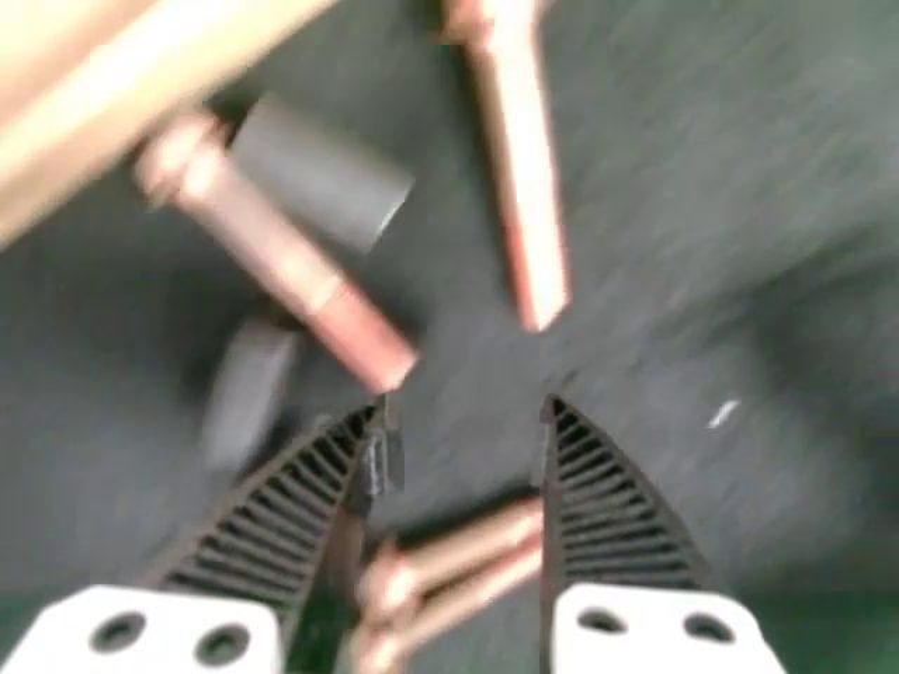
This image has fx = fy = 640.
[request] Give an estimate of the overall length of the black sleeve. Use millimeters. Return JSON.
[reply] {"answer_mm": 34}
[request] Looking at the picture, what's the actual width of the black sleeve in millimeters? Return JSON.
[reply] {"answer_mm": 19}
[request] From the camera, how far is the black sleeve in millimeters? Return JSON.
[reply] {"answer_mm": 127}
